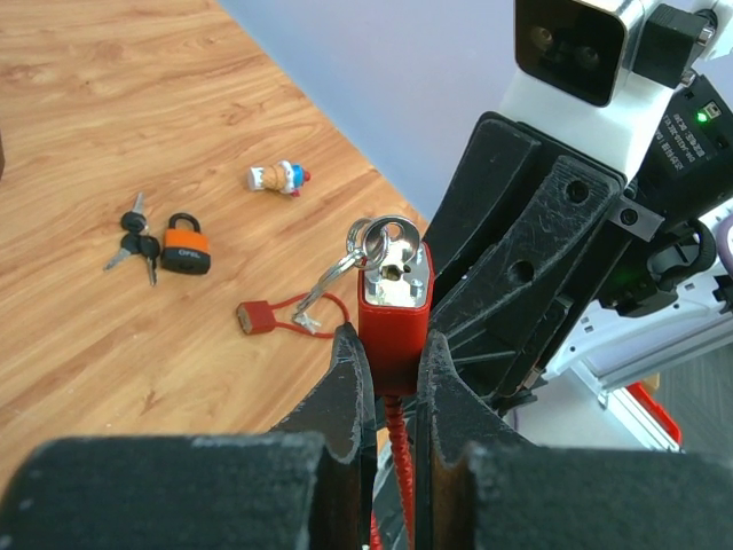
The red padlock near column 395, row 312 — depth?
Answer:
117 mm.
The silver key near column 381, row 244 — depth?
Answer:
120 mm.
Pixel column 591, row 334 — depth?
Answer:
499 mm.
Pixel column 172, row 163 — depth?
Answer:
591 mm.
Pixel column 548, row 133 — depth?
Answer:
184 mm.
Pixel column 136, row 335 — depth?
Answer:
467 mm.
